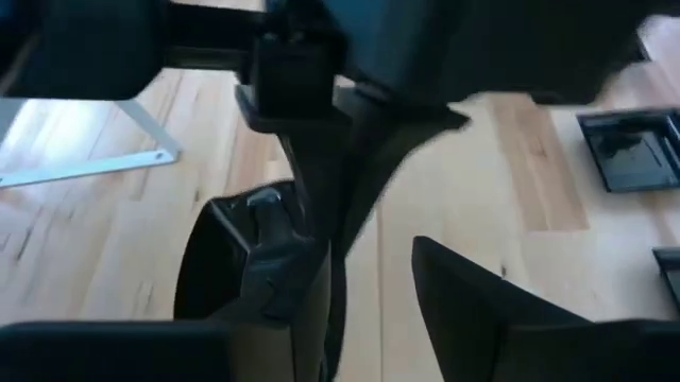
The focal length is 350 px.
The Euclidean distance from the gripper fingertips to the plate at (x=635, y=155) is 223 millimeters.
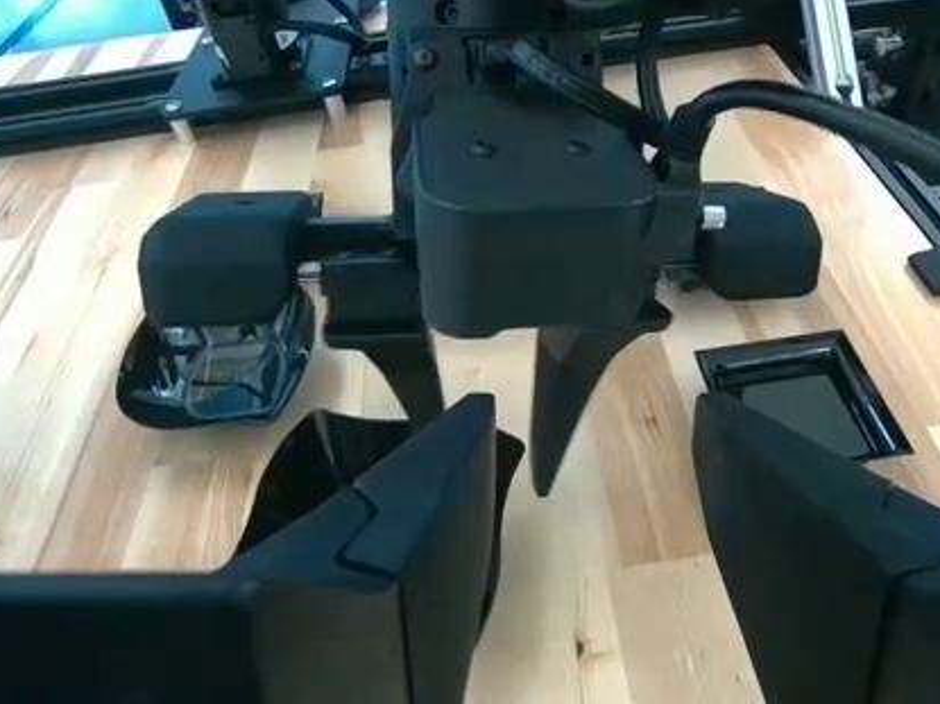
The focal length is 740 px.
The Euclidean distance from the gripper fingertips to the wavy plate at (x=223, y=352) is 256 millimeters.
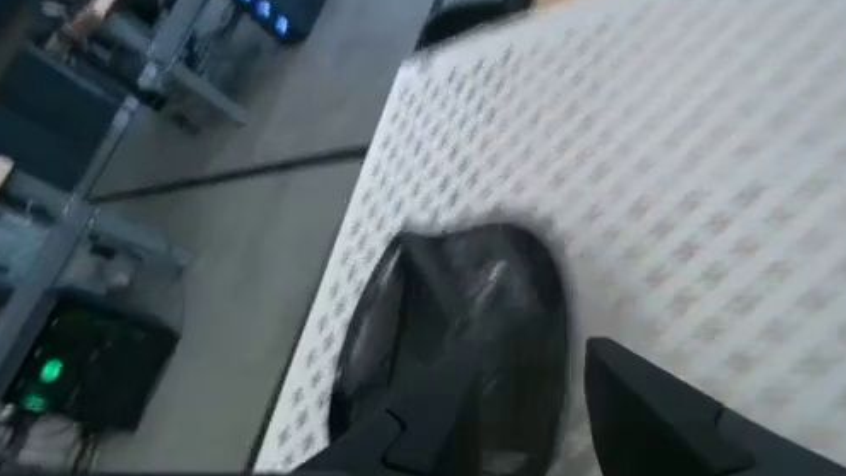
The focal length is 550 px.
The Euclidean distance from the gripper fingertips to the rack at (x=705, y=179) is 87 millimeters.
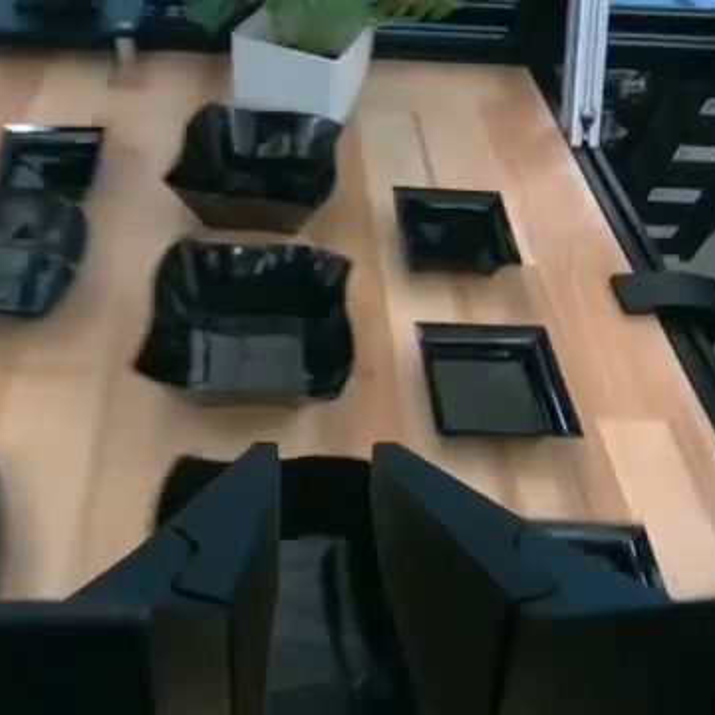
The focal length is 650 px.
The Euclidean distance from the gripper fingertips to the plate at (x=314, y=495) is 137 millimeters.
